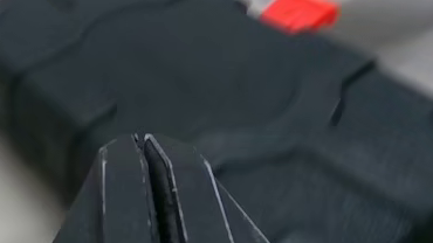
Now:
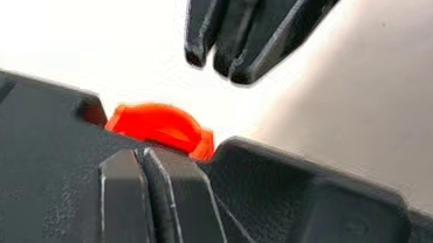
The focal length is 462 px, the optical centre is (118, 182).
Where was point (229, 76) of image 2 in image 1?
moved
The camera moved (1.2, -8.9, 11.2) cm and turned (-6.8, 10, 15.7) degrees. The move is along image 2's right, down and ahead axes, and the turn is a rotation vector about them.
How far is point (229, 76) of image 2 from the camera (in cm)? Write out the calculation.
Match in image 1: it moved, so can't triangulate
Depth by eye ≈ 9.8 cm
